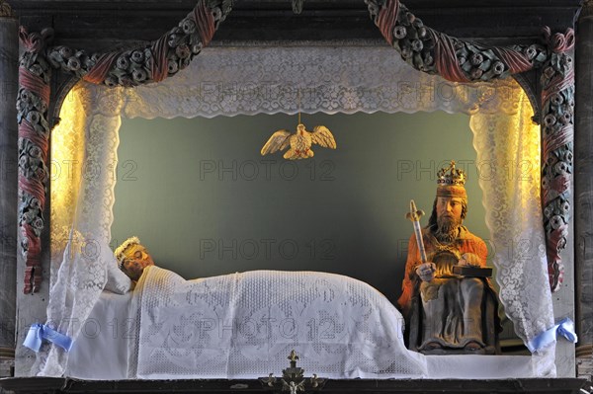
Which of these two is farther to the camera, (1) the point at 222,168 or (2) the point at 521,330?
(1) the point at 222,168

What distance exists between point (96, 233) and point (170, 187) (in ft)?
5.96

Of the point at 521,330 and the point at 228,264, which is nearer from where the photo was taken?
the point at 521,330

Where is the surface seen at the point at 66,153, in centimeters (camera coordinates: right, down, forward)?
(-144, -27, 917)

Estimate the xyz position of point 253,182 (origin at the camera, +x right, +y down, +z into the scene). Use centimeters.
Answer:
(-32, -11, 1088)

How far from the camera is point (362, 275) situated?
35.3 ft

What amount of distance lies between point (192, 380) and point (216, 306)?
0.61 m

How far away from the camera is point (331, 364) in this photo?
9.05 metres

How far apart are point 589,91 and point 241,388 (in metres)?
2.89

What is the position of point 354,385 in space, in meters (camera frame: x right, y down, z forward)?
(0.35, 1.13, 8.80)

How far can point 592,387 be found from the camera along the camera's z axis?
9.10 m

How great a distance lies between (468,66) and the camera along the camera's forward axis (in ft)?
28.7

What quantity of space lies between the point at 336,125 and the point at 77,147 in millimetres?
2401

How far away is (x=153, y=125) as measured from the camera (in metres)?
10.8

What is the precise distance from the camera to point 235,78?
920 centimetres

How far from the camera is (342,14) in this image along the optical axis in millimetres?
9172

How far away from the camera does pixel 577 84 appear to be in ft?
30.6

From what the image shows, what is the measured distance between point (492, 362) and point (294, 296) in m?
1.31

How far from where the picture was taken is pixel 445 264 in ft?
32.0

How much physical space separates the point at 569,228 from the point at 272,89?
2050 millimetres

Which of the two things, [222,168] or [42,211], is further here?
[222,168]
